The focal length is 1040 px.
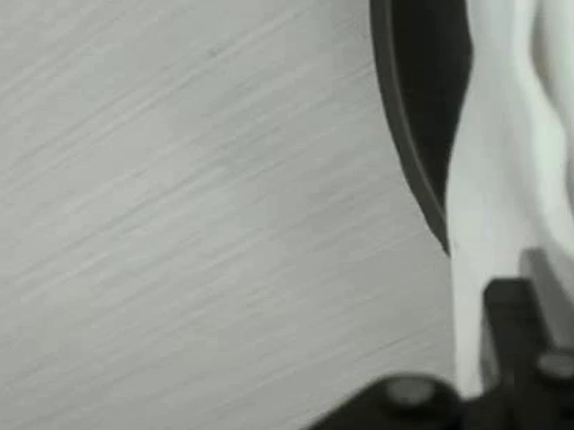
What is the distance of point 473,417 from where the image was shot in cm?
12.2

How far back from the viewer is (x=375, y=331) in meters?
0.431

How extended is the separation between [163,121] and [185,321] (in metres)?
0.095

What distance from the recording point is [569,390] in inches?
4.76

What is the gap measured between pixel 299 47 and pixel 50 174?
0.402ft

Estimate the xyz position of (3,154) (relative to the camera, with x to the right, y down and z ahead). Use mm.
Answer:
(-112, -24, 434)

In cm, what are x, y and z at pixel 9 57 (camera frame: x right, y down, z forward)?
(-10.4, -6.0, 40.9)

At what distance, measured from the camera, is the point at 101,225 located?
440 mm

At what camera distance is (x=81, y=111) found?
413 millimetres

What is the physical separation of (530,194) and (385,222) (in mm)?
252

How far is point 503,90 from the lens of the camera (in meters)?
0.159

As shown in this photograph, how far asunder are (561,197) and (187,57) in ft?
0.853

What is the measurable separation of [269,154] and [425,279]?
79 mm

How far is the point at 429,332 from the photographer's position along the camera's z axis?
42.4 cm

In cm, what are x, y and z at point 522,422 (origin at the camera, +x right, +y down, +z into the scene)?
(2.6, 2.3, 11.5)

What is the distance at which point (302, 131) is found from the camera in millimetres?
391

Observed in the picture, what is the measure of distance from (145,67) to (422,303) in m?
0.141

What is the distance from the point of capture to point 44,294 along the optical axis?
469 mm
